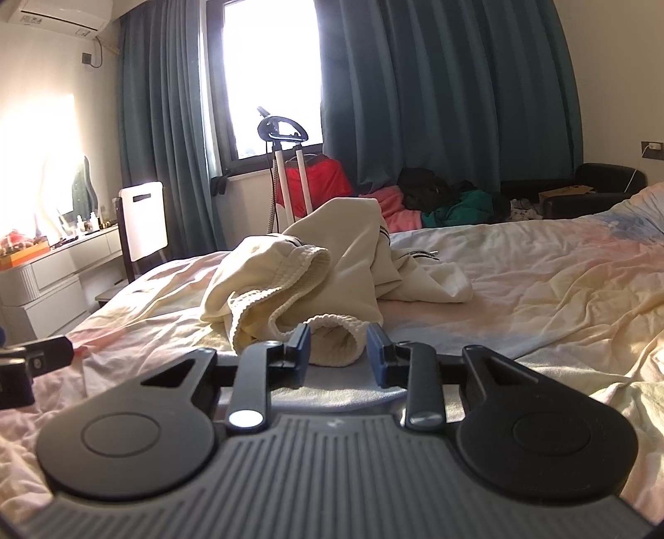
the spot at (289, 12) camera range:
1.414 m
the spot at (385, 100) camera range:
1.390 m
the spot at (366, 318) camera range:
0.387 m
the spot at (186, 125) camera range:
1.580 m
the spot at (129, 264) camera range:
1.213 m
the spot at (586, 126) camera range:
1.163 m
